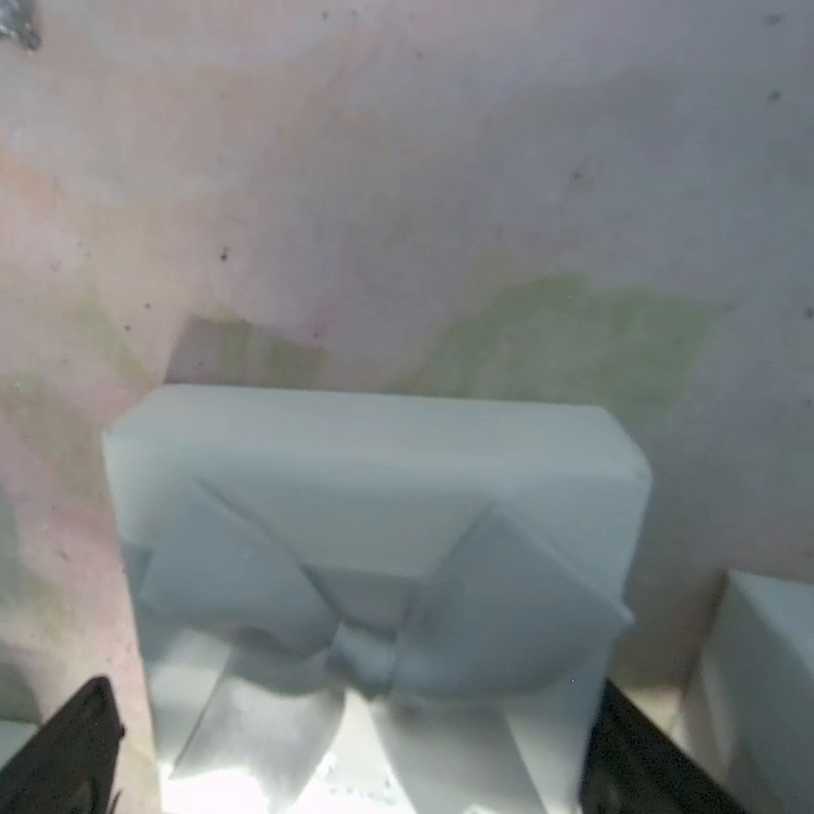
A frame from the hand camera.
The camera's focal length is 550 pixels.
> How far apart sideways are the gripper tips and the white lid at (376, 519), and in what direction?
right: 0.6 centimeters
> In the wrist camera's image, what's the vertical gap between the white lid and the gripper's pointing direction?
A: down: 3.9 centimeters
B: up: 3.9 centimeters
B
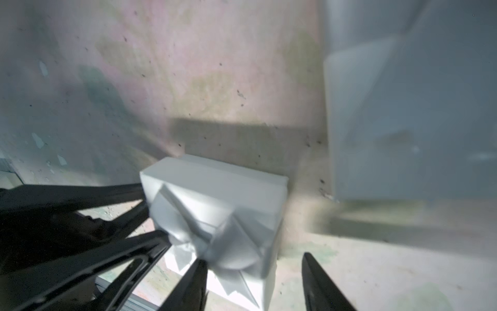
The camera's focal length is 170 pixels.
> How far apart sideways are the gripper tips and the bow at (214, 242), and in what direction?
left: 1.7 centimeters
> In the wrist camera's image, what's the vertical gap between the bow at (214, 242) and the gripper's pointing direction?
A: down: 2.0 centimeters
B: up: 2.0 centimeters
B
